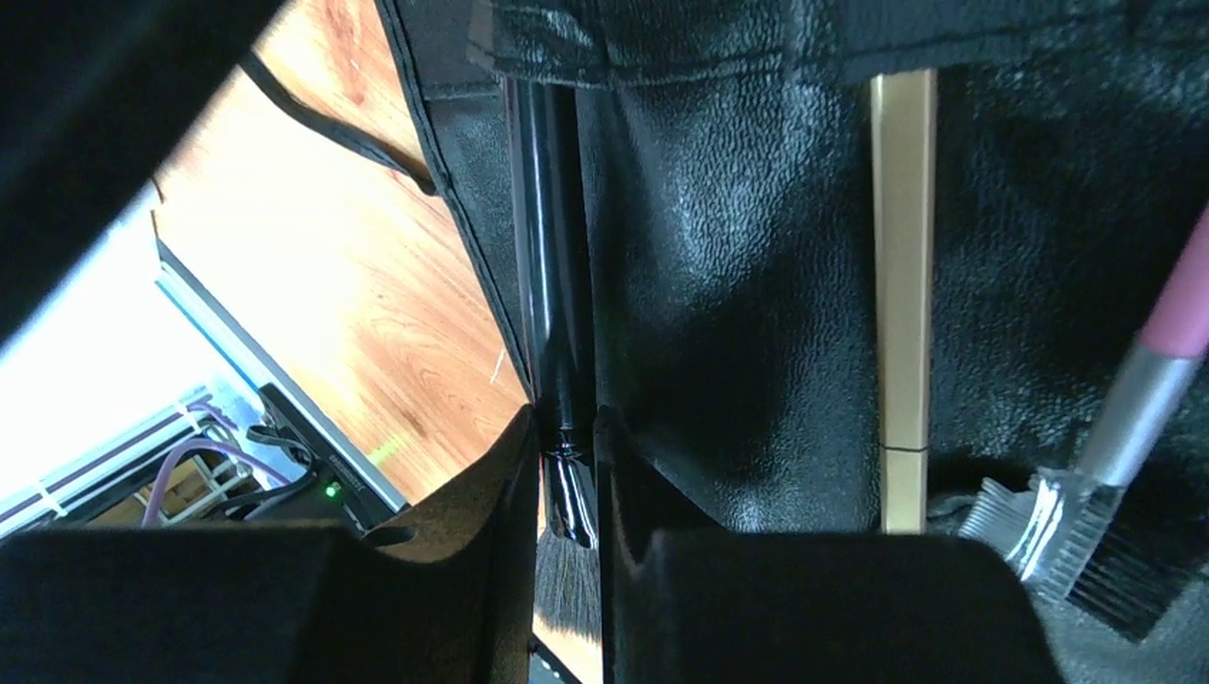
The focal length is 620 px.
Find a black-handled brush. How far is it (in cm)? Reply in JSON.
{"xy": [543, 128], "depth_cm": 10.5}
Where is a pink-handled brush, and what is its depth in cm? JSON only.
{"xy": [1042, 526], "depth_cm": 9.1}
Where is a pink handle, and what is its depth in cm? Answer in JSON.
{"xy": [1176, 327], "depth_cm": 6.5}
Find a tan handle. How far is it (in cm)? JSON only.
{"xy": [904, 91], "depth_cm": 7.1}
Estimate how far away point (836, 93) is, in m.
0.077
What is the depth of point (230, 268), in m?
0.348
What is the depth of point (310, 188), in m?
0.214
